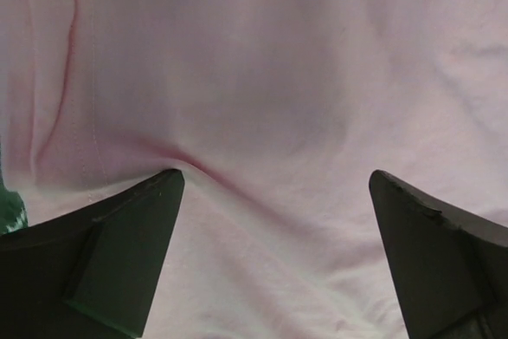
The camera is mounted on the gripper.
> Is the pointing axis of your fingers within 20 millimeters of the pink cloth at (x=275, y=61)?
No
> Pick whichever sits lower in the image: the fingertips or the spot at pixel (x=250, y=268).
The spot at pixel (x=250, y=268)
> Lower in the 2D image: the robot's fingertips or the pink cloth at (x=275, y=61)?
The robot's fingertips
